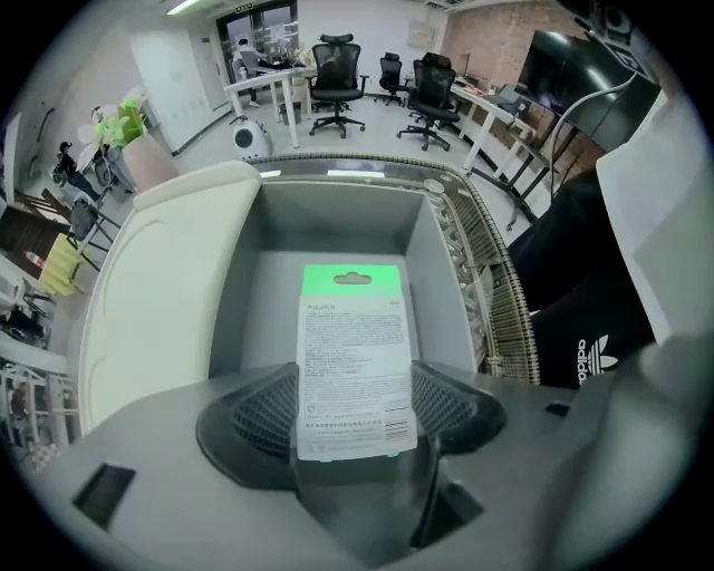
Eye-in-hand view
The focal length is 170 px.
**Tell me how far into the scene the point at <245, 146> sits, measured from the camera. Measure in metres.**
I'd estimate 1.104 metres.

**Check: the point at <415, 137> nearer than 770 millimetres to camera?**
no

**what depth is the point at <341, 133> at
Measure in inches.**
60.5 inches, roughly.

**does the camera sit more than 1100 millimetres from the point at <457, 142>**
yes

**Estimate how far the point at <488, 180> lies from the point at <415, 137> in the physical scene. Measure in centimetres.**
It's about 108.8 centimetres.

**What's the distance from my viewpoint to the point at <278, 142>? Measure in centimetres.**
The point at <278, 142> sits about 147.9 centimetres away.

